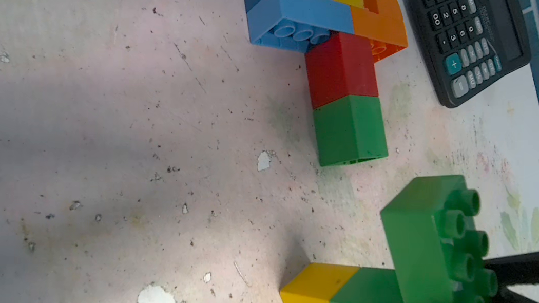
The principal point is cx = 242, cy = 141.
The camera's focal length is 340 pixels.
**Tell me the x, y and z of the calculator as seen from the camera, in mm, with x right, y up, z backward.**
(236, 150, -349)

